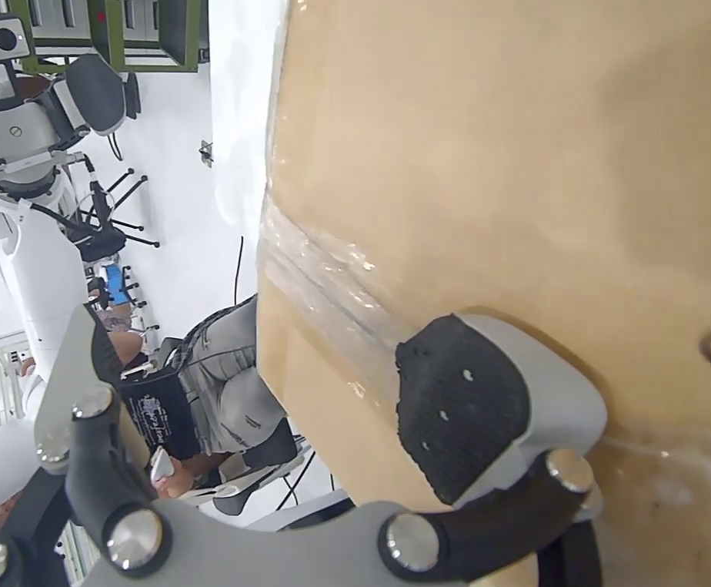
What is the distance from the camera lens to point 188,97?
190.1 cm

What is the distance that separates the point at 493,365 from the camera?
81 mm

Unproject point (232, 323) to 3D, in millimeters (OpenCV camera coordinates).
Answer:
(-329, 84, 935)

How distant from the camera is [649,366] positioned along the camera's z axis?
71 mm

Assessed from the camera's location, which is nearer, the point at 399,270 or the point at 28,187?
the point at 399,270

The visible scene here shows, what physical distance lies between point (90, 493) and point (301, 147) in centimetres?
10.9

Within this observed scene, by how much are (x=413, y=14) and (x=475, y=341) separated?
2.83 inches

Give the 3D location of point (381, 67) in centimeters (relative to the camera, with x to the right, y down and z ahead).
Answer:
(0.6, -5.4, 8.9)

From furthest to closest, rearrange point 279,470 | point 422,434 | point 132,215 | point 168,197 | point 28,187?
point 132,215
point 168,197
point 279,470
point 28,187
point 422,434

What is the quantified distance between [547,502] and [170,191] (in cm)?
286.3

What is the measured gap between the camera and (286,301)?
0.545 feet

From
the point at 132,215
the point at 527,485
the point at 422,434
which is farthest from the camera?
the point at 132,215

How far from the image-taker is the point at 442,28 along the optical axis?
0.248ft

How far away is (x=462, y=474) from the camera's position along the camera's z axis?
8.0cm

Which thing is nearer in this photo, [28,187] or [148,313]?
[28,187]

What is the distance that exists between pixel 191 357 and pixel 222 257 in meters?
1.207

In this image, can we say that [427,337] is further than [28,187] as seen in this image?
No

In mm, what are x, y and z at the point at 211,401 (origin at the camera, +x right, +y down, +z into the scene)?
(-404, 307, 977)

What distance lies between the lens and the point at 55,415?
0.072 m

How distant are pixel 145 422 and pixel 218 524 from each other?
1066mm

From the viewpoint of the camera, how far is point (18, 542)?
54mm

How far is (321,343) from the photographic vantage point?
158mm

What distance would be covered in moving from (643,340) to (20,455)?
606 mm
